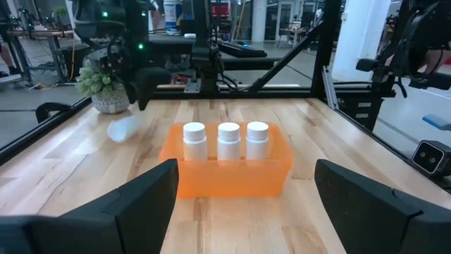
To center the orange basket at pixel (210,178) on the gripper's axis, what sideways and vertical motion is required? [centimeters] Shift 3.5 centimeters left and 12.3 centimeters down.
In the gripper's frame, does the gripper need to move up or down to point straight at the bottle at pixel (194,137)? Shift down.
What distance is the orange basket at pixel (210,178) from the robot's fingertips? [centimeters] roughly 22.6 centimeters
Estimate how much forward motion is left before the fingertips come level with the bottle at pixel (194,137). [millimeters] 221 millimeters forward.
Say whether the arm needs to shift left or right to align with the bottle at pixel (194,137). Left, judging by the image.
